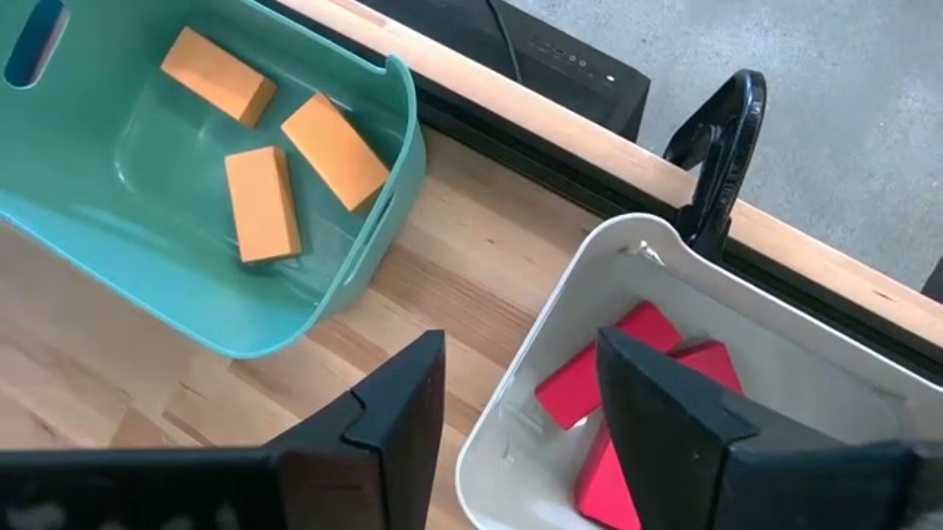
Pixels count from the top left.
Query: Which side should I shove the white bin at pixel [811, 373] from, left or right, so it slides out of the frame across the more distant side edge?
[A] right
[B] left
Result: [A] right
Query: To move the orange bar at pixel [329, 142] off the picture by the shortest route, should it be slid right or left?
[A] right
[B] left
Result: [B] left
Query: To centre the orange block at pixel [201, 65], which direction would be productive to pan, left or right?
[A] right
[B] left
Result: [B] left
